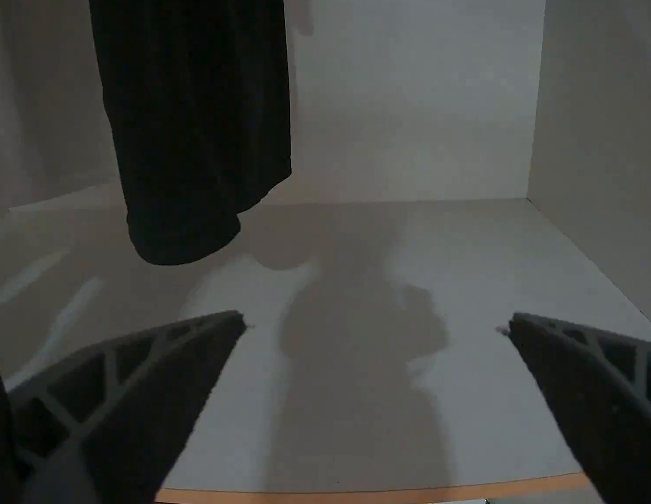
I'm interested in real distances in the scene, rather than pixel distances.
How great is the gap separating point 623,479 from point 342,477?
0.266 meters

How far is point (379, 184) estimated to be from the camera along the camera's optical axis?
722mm

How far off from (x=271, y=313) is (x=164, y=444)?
1.309 feet

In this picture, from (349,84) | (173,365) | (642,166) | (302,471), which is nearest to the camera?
(173,365)

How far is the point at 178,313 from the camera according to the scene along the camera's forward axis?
49.1 cm

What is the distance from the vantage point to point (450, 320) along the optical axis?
0.445m

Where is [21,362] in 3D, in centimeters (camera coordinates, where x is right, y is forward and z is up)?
(-31.0, 42.5, -11.6)

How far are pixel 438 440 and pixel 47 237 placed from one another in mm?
675

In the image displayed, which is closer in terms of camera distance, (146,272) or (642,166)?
(642,166)

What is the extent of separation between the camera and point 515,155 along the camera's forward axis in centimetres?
68.1

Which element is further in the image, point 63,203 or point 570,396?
point 63,203

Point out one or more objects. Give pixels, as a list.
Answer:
- long black garment [186,13]

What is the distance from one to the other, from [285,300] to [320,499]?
0.241 metres

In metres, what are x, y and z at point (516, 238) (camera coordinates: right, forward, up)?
(0.278, 0.595, 0.015)

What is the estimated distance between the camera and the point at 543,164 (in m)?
0.635

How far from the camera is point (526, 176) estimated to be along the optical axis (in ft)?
2.285

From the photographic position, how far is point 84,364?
80 mm

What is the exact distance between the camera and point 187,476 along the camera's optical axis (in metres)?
0.309
